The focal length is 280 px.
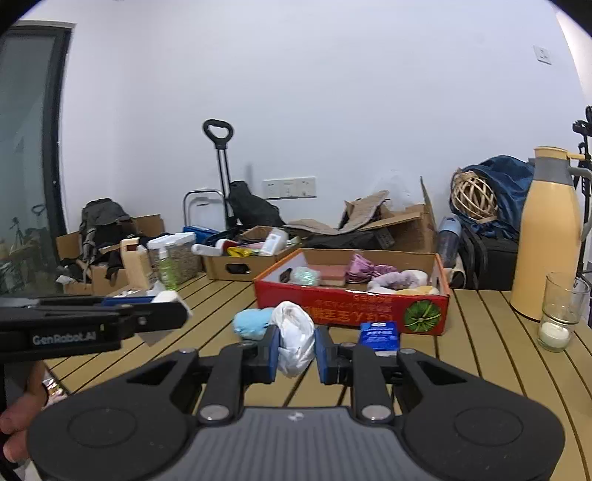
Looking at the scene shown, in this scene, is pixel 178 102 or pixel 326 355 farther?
pixel 178 102

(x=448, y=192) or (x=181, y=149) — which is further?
(x=181, y=149)

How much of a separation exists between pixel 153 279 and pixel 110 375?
16.04 inches

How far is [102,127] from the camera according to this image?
1467mm

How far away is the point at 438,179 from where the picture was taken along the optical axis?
96.0 cm

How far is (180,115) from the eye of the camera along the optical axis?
1.272 meters

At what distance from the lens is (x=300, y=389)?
0.316m

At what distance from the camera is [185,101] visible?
1233 millimetres

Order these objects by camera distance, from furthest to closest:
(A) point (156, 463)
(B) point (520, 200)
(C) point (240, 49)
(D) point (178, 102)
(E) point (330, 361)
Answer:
(D) point (178, 102) > (C) point (240, 49) > (B) point (520, 200) > (E) point (330, 361) > (A) point (156, 463)

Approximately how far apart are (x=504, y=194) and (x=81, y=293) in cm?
193.9

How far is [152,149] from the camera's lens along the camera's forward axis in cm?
140.3

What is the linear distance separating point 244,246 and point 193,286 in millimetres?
173

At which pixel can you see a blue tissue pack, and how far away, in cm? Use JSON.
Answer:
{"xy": [379, 335], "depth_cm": 36.3}

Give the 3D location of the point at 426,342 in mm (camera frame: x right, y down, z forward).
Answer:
(194, 112, 372)

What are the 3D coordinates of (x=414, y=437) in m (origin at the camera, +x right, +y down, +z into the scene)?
(0.023, 0.033, 0.043)

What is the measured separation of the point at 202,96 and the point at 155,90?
0.420 metres

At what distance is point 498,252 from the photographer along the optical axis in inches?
24.90

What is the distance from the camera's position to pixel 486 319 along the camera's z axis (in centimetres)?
39.7
